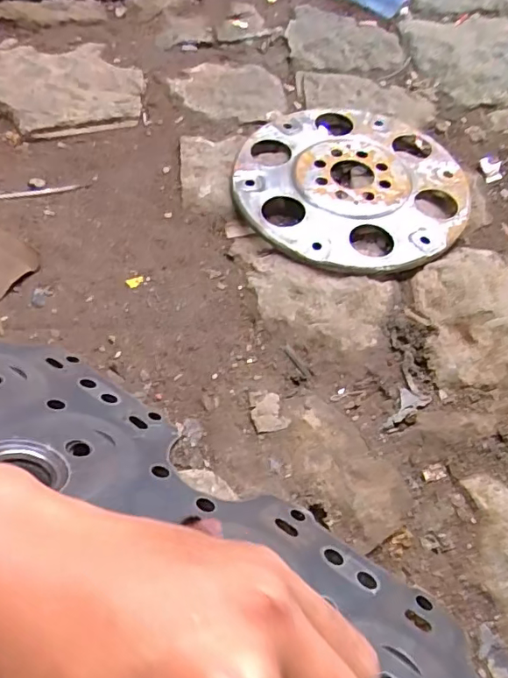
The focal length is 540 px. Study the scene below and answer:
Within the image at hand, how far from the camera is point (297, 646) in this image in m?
0.156

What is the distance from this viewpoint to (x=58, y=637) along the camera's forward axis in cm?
15.2

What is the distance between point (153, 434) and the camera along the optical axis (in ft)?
1.226

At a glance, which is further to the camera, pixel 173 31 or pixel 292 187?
pixel 173 31

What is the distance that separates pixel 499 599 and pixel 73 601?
36.0 centimetres

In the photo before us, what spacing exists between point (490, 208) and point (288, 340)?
29.6 cm

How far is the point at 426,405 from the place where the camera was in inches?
19.09

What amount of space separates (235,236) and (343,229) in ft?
0.381

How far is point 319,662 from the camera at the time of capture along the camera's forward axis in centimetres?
15.8

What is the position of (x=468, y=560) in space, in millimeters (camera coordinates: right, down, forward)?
(166, 171, 421)

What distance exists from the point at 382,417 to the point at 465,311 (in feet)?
0.459

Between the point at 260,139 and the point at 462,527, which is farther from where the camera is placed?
the point at 260,139

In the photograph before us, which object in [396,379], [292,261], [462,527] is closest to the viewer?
[462,527]

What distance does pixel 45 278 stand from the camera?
55.0 centimetres

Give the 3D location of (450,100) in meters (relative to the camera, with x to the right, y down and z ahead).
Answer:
(0.257, -0.312, 0.710)

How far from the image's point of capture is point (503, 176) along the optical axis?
65.0 cm

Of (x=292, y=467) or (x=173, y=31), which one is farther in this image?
(x=173, y=31)

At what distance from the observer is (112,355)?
50.6cm

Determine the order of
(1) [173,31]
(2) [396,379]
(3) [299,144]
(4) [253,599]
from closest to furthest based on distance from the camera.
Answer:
(4) [253,599] < (2) [396,379] < (3) [299,144] < (1) [173,31]

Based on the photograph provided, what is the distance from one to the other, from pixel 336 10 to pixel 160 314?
1.864ft

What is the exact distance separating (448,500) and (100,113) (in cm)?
58.8

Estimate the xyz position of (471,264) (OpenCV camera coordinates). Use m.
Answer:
(0.223, -0.077, 0.557)

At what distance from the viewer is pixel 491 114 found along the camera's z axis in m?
0.702
